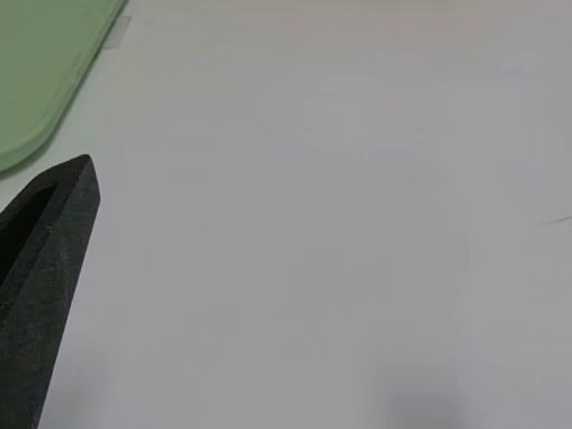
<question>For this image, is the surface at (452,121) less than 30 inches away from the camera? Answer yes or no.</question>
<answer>Yes.</answer>
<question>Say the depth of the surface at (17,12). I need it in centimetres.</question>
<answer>35.9</answer>
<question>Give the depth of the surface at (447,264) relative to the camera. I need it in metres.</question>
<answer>0.251</answer>
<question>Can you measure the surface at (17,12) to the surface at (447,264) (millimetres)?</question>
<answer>244</answer>
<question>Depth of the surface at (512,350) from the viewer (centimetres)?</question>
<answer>22.5</answer>
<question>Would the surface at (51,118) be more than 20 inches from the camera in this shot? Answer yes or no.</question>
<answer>No.</answer>
